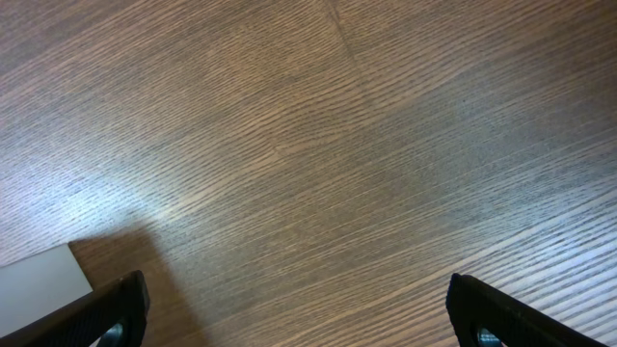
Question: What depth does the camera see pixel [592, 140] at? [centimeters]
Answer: 21.7

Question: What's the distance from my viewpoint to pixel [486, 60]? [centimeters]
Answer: 21.6

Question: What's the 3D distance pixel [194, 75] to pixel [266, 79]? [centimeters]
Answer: 5.3

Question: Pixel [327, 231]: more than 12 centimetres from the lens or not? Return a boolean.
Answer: True

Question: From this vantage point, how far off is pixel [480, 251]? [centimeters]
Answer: 22.5

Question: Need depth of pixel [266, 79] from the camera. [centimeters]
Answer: 22.3

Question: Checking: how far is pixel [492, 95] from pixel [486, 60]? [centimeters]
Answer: 2.5

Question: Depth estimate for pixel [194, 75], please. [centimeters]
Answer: 22.5

